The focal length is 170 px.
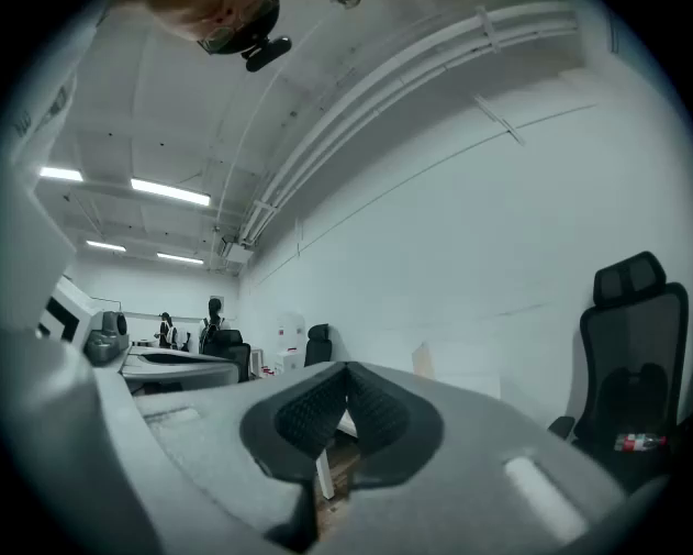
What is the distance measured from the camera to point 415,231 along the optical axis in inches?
42.91

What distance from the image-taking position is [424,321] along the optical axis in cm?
96.6

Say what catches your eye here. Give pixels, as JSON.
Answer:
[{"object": "white table leg", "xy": [323, 476]}]

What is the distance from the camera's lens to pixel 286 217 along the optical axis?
2.877 metres

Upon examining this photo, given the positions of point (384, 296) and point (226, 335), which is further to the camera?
point (226, 335)

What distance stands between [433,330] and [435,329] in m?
0.016

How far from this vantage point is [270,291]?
2.891 m

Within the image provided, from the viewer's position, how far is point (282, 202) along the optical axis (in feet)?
6.888

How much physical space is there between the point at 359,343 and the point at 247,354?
133.2cm

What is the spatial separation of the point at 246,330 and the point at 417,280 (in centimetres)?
457.4

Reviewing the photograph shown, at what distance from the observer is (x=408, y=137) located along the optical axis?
1202 millimetres

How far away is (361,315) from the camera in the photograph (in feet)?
4.375

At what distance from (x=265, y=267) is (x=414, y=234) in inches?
122.75

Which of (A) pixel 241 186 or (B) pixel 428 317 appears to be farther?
(A) pixel 241 186

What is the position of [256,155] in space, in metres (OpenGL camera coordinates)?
(-1.463, 1.974, -2.118)

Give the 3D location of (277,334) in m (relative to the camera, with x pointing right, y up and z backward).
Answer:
(-0.829, -0.686, -1.842)

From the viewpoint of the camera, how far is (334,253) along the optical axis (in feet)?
5.584

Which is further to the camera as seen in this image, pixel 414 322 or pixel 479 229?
pixel 414 322
